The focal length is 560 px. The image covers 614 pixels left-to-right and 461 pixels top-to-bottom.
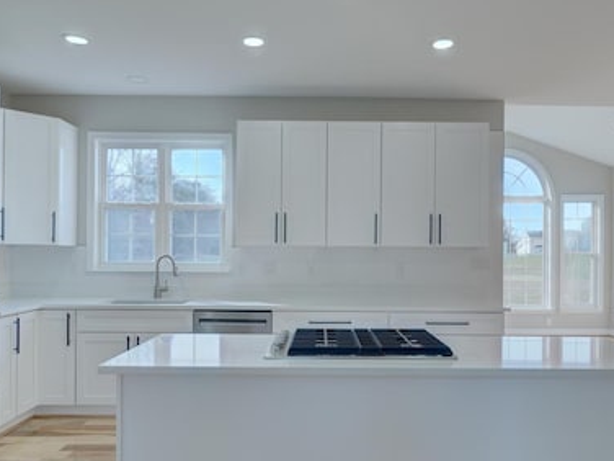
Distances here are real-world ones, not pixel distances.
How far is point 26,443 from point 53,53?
8.62ft

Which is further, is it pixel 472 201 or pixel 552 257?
pixel 552 257

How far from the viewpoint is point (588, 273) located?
8720 millimetres

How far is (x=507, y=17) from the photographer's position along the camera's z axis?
10.4 ft

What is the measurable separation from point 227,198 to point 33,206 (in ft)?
4.96

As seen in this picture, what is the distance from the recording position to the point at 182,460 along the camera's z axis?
77.8 inches

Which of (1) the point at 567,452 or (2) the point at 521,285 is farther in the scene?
(2) the point at 521,285

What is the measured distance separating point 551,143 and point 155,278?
6.55 m

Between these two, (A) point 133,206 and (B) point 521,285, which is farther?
(B) point 521,285

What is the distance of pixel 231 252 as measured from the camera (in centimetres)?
494

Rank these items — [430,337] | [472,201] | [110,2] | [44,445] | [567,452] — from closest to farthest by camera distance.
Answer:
[567,452] < [430,337] < [110,2] < [44,445] < [472,201]

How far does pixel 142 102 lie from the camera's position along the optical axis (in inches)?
198

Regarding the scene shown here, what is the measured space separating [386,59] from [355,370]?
264 cm

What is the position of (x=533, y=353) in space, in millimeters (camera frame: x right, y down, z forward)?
(873, 476, 2113)

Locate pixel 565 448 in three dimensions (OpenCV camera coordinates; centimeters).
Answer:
(92, 78, 194)

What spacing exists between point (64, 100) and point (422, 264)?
340 cm

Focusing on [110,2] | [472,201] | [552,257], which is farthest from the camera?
[552,257]

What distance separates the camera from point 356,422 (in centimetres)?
196

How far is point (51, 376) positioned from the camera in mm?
4320

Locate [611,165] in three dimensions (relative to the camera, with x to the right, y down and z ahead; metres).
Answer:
(4.80, -1.01, 8.70)

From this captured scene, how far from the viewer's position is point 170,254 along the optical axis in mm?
4995

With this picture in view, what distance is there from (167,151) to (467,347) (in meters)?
3.54

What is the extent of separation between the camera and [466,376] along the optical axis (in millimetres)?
1909
